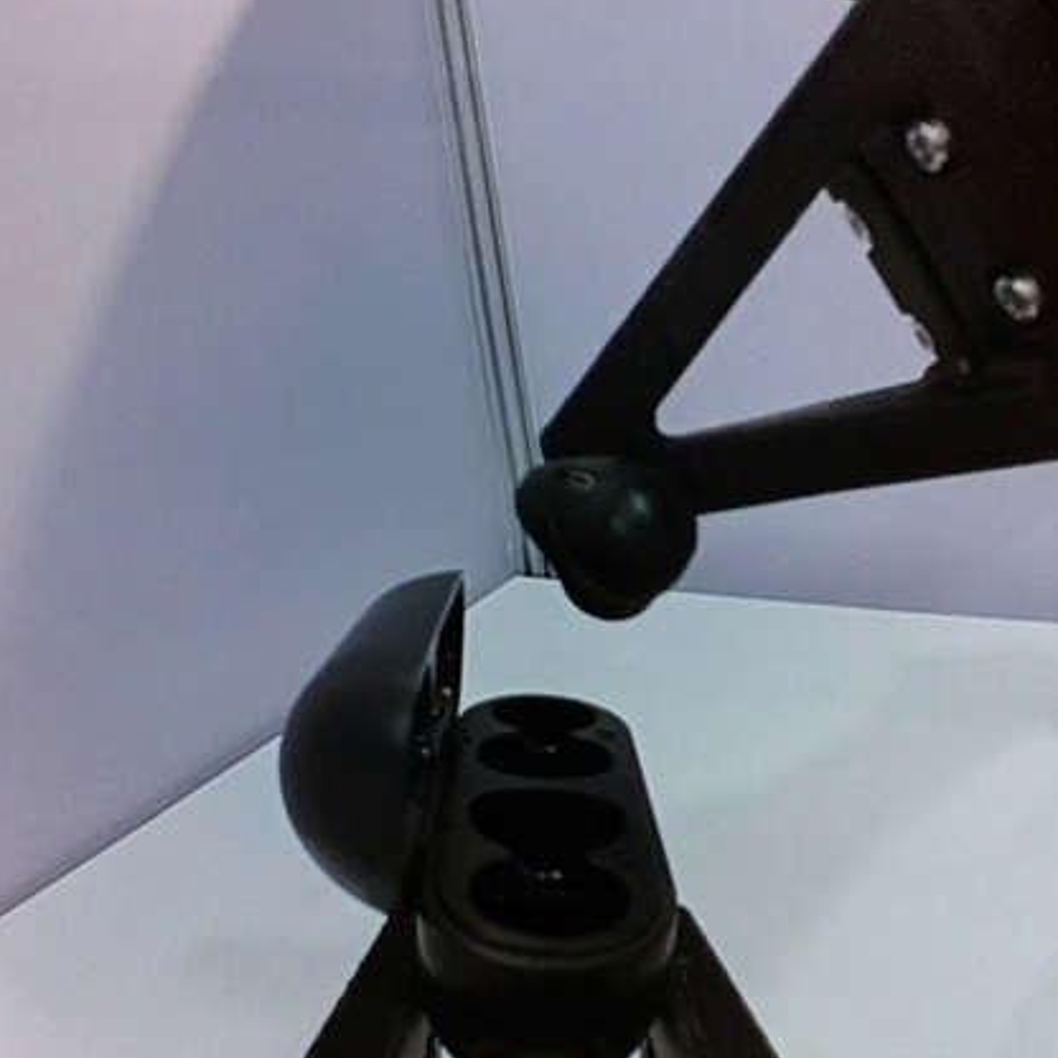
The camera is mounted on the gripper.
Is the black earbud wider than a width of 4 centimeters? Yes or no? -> no
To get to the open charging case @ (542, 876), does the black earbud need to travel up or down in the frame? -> down
